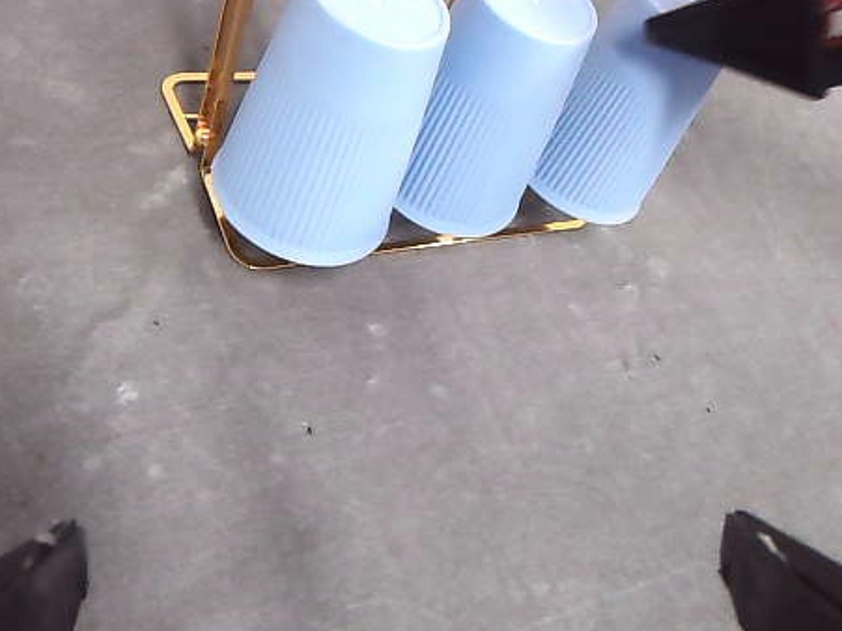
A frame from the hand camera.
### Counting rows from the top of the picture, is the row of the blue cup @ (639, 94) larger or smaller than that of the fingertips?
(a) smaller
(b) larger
(a) smaller

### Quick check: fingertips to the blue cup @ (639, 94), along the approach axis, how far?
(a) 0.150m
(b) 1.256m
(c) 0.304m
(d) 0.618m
(c) 0.304m

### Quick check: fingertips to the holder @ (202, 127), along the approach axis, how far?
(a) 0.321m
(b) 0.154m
(a) 0.321m

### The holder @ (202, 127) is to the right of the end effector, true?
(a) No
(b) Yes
(a) No

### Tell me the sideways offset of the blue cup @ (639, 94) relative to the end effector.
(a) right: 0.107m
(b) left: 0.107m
(a) right: 0.107m

